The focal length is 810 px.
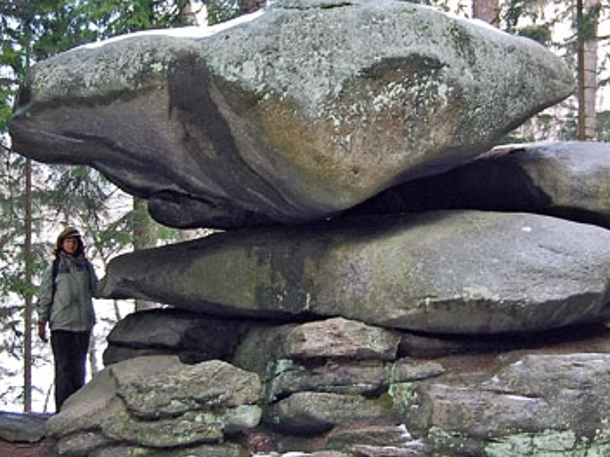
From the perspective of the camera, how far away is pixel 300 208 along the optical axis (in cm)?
855

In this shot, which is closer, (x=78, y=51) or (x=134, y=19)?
(x=78, y=51)

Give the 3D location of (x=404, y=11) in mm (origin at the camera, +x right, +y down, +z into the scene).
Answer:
(994, -2170, 8003)

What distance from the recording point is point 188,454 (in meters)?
7.96

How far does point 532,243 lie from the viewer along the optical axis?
8.18 metres

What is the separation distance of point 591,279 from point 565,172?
1.68 m

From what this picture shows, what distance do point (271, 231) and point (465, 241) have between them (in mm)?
2422

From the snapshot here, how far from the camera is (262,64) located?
7690mm

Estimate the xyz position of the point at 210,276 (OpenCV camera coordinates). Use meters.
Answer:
(-1.09, 0.55, 9.39)

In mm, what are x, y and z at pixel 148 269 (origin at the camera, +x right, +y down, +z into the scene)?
(-1925, 498, 9945)

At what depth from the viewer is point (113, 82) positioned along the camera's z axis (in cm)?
847

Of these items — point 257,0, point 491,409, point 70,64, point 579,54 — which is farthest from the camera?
point 579,54

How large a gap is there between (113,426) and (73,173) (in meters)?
9.39

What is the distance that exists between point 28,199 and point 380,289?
1181cm

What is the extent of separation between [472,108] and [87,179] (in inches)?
405

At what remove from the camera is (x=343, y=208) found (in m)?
8.32

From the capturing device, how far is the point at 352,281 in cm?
846

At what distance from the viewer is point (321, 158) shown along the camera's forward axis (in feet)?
25.5

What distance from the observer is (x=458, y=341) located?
830 centimetres

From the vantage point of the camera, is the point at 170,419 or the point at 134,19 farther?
the point at 134,19

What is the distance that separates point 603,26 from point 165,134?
72.8 feet

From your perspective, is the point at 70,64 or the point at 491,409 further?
the point at 70,64

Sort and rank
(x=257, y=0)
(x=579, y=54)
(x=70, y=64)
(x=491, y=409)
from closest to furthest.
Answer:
(x=491, y=409), (x=70, y=64), (x=257, y=0), (x=579, y=54)
